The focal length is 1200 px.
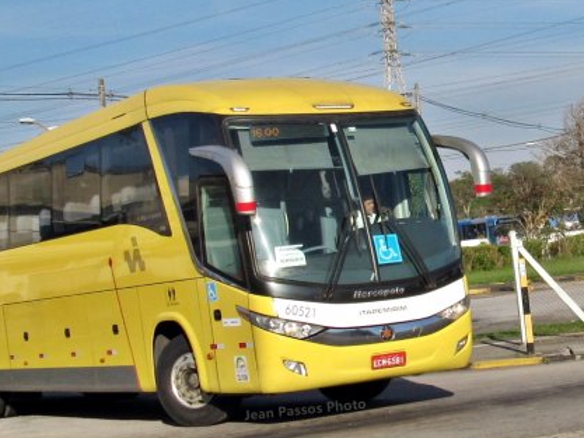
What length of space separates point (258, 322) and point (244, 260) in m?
0.62

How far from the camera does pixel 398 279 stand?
40.0ft

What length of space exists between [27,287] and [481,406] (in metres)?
6.76

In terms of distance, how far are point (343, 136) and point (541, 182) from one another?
178ft

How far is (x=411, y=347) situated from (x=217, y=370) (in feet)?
6.53

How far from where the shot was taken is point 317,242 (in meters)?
12.0

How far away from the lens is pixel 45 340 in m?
15.9

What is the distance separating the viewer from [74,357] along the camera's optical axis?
15230 mm

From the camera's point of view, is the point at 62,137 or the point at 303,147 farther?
the point at 62,137

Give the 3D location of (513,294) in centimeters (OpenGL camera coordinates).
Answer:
(628, -215, -3425)

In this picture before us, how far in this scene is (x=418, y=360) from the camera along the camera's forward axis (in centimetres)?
1229

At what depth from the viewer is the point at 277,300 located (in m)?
11.7

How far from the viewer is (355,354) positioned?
1191cm

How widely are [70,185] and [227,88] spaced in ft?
10.5

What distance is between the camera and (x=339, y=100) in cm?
1284

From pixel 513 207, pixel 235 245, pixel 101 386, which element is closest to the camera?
pixel 235 245

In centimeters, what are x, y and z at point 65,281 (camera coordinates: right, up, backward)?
(-290, -81, -1525)

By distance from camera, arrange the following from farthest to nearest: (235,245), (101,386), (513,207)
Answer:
1. (513,207)
2. (101,386)
3. (235,245)

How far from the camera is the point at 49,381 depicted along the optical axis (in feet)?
52.2

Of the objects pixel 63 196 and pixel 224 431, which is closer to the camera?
pixel 224 431

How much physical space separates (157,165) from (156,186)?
23cm

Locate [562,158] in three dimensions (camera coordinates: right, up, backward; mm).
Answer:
(16152, 3599, -72233)
